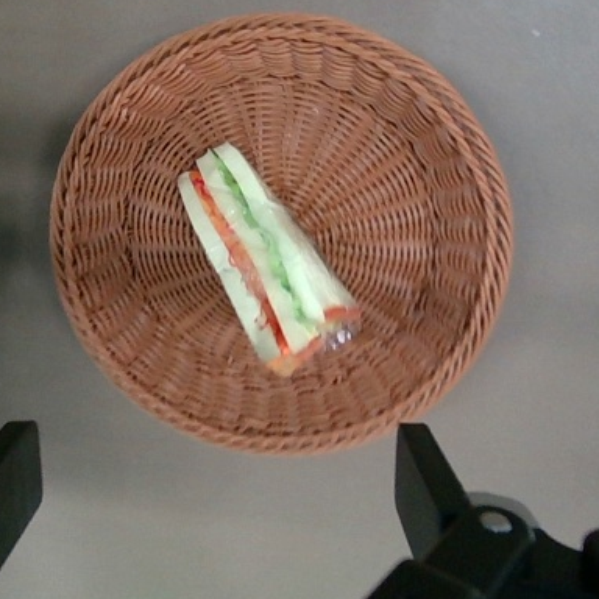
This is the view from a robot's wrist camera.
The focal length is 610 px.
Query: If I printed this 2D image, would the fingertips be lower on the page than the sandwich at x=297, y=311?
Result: Yes.
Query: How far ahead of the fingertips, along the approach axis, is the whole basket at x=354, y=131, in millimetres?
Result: Looks like 252 mm.
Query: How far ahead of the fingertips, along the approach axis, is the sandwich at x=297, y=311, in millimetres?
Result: Looks like 163 mm.
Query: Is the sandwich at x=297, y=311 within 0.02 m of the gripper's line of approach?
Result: No
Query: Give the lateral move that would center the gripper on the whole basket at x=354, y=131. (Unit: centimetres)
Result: About 7.1 cm right, I think.
